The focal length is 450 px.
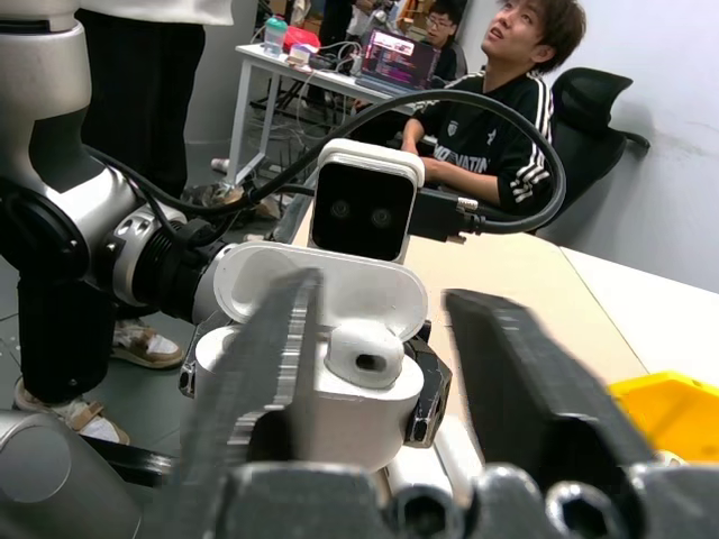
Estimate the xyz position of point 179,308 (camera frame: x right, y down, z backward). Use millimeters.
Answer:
(-105, 24, -266)

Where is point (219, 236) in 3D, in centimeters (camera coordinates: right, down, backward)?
(-8.4, -2.0, -27.8)

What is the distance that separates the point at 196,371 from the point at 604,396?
95 millimetres

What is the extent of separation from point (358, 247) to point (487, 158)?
1.09m

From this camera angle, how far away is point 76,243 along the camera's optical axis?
241 millimetres

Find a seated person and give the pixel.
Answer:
(508, 137)

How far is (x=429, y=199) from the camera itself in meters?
0.19

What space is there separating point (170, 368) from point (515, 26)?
126.4cm

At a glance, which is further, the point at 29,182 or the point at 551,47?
the point at 551,47

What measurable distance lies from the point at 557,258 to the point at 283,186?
575 millimetres

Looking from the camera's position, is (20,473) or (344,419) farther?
(20,473)

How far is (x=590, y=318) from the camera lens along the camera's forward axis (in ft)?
1.78

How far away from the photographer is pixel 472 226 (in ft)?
0.65

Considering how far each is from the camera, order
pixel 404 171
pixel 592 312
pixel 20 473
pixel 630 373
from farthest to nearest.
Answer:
pixel 592 312 > pixel 630 373 > pixel 20 473 > pixel 404 171

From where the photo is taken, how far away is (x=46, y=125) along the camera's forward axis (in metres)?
0.22

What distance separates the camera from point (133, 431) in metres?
1.02

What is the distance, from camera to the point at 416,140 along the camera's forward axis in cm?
141.7

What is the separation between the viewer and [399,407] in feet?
0.37
